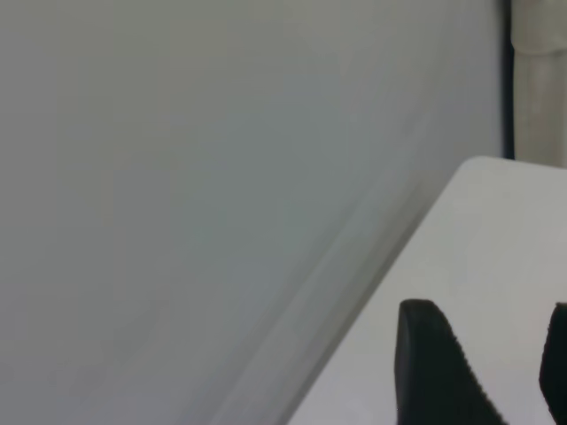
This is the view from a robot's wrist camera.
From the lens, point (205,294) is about 57.0 cm away.
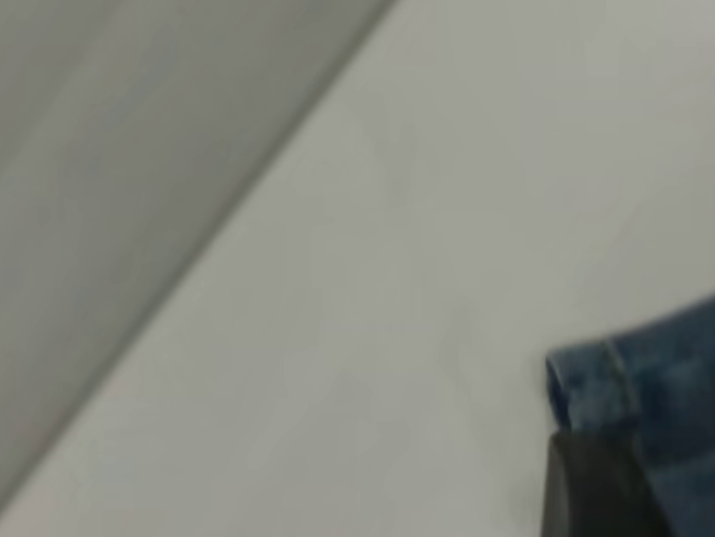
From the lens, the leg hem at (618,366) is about 31.6 cm away.
